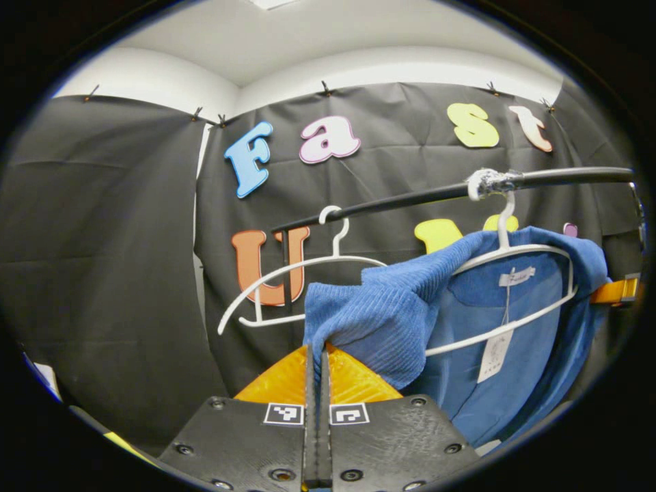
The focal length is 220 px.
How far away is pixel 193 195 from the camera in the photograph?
742 mm

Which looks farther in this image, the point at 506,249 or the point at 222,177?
the point at 222,177

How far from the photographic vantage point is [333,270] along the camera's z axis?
637 millimetres

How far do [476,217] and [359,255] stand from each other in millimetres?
383

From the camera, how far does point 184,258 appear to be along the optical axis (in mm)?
685

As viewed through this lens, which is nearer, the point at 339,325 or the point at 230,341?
the point at 339,325

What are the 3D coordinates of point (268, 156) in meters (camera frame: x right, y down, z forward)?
(-0.217, -0.379, 0.731)

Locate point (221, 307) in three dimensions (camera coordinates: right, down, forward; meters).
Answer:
(-0.416, 0.273, 0.747)

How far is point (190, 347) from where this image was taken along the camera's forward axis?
61.8cm

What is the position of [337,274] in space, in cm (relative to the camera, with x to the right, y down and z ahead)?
(2.7, 9.4, 63.4)

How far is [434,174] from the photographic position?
1.899 ft

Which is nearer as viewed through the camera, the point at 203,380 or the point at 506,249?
the point at 506,249

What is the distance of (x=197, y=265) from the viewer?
2.482ft

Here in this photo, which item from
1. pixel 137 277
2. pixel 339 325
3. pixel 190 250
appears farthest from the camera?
pixel 190 250

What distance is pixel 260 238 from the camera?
0.725 meters

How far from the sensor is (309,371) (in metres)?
0.097

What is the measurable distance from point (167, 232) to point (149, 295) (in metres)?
0.269

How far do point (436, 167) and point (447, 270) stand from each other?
573 millimetres

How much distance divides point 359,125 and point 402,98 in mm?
237

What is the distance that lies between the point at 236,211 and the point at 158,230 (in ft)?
1.027

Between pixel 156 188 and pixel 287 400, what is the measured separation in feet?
2.923

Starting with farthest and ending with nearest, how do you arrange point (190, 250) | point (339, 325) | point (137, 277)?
point (190, 250), point (137, 277), point (339, 325)

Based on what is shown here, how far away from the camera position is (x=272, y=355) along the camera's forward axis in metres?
0.688
